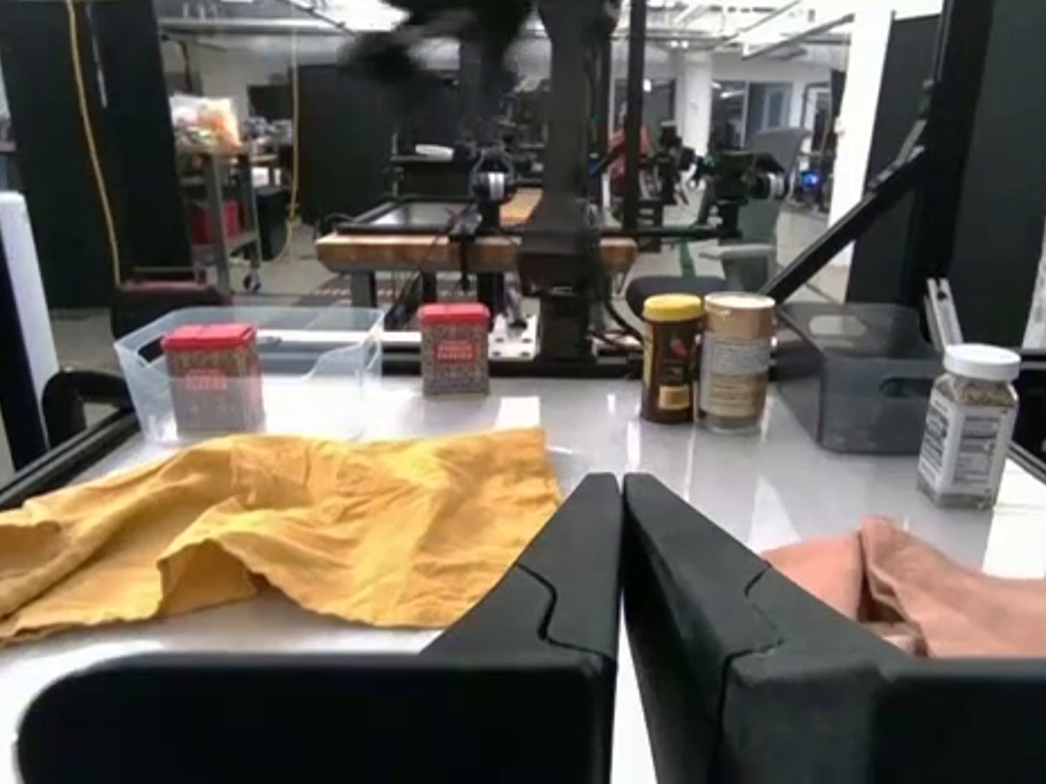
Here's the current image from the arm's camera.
Hooking the white-lidded jar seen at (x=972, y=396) and towing it rightward across the picture would take it which way, away from the centre or toward the centre?
=> Away from the centre.
If this photo were printed and then turned round through a half circle, which side would the white-lidded jar be on, left or right?
=> Left.
